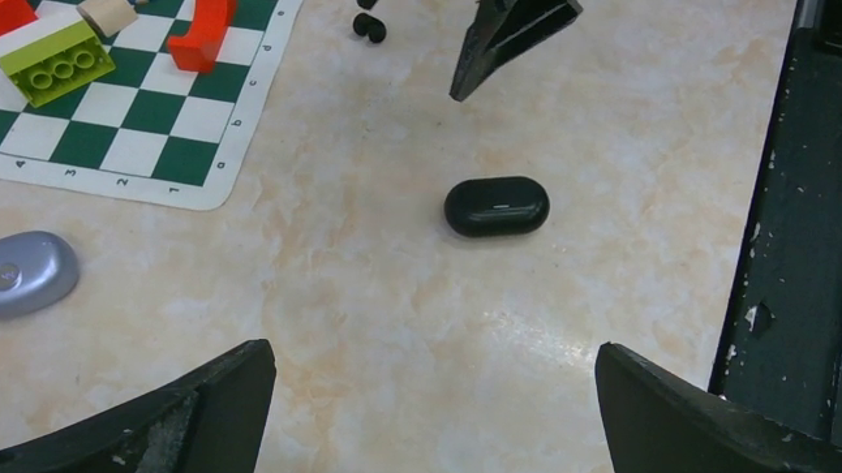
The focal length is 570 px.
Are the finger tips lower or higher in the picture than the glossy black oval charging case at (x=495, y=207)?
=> Lower.
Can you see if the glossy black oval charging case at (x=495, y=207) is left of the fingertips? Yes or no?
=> No.
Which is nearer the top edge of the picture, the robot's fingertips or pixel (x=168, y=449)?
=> The robot's fingertips.
